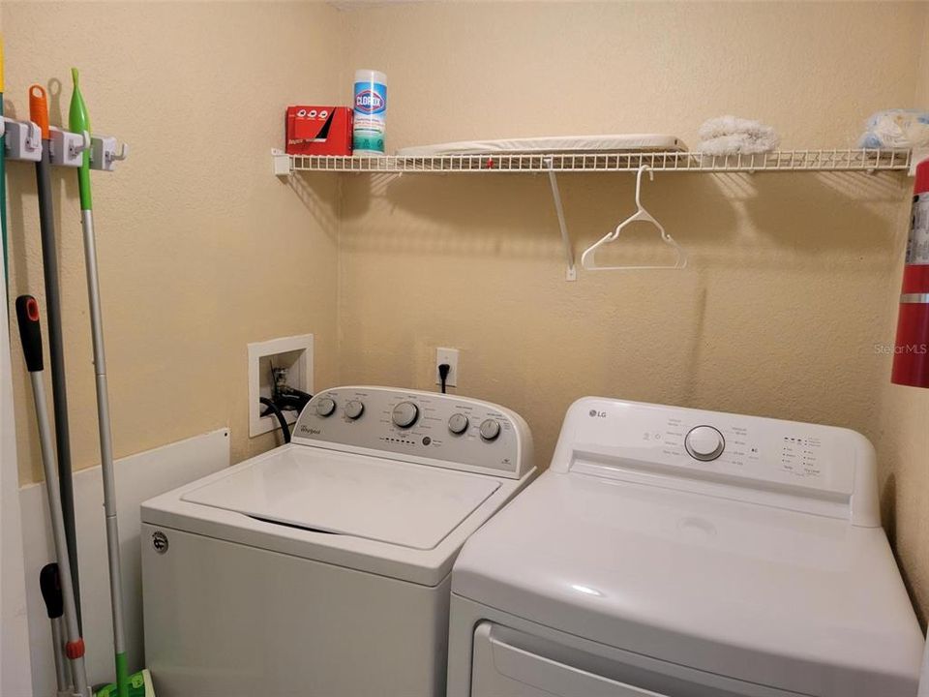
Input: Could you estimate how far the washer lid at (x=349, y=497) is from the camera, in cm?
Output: 188 centimetres
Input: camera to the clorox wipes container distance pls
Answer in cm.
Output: 218 centimetres
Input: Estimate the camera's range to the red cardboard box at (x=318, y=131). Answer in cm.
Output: 220 centimetres
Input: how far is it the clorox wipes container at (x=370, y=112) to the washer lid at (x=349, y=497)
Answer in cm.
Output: 93 centimetres
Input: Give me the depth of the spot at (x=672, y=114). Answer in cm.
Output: 214 centimetres
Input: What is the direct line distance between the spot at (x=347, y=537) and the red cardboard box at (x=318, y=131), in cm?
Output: 102 centimetres
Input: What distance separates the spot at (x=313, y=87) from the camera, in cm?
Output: 234 centimetres
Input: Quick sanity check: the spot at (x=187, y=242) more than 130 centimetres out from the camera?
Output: Yes
